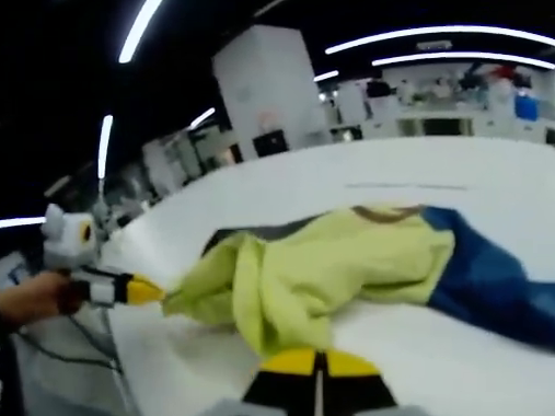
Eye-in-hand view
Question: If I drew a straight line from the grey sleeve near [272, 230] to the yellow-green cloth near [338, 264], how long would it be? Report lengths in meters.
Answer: 0.22 m

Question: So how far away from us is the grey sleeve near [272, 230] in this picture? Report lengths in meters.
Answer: 0.42 m

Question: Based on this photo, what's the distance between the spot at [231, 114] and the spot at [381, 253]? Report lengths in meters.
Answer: 3.71 m

